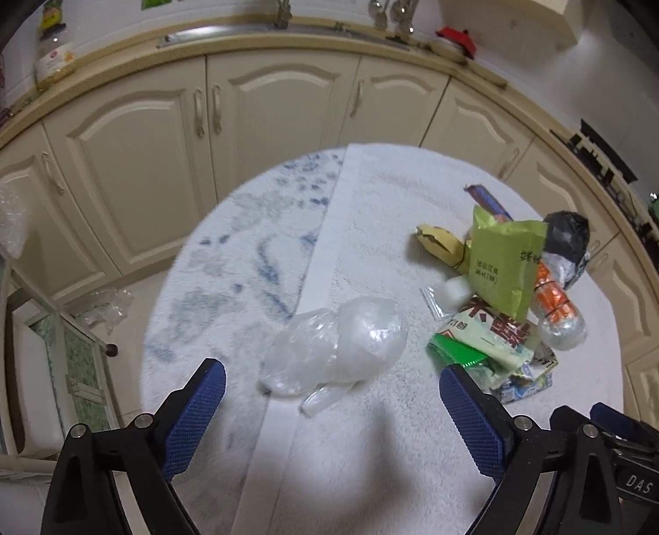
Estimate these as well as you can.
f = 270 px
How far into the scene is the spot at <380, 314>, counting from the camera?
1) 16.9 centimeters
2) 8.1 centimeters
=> 1
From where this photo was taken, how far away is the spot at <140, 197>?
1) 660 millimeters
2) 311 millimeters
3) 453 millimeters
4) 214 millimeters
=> 1
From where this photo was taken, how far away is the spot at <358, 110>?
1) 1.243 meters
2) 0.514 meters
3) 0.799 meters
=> 3
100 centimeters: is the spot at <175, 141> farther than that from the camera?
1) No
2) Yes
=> 1
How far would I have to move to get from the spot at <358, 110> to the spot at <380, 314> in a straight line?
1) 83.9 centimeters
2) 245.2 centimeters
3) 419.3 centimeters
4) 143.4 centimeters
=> 1
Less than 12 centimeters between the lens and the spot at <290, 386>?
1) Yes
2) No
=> 2
